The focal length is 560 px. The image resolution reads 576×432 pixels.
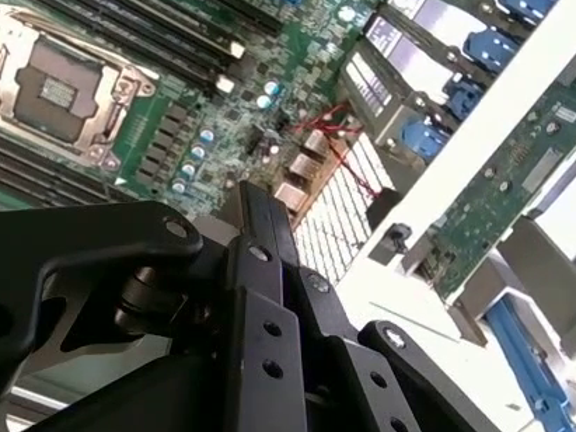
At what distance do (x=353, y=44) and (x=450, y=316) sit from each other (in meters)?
0.169

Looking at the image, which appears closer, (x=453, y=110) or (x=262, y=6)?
(x=453, y=110)

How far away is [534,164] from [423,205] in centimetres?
15.0

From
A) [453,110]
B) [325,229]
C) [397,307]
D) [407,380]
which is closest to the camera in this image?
[407,380]

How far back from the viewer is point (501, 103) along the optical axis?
0.634ft

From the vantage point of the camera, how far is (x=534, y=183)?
32.3 centimetres

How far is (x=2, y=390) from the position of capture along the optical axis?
0.215ft

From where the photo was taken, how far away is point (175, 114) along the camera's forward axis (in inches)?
12.99

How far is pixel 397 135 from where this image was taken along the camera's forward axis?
0.793 ft

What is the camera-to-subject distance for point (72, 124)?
0.333 m

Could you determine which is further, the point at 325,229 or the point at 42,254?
the point at 325,229

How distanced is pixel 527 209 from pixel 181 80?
21.3 centimetres

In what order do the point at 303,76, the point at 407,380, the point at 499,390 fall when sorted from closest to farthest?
the point at 407,380
the point at 303,76
the point at 499,390

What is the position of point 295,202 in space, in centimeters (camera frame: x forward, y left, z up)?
(34.4, -0.4, 0.8)

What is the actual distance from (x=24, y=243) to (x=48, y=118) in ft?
0.917

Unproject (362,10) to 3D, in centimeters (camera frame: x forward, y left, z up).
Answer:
(32.0, -4.1, 11.5)

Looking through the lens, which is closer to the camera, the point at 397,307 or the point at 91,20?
the point at 91,20

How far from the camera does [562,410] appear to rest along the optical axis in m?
0.323

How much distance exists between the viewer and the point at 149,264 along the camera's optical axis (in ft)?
0.323

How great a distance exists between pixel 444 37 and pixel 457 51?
0.119m

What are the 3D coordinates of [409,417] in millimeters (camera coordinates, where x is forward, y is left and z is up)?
(87, -19, -31)

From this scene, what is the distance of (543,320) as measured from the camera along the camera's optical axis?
0.410 m

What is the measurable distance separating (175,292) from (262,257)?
0.071 feet
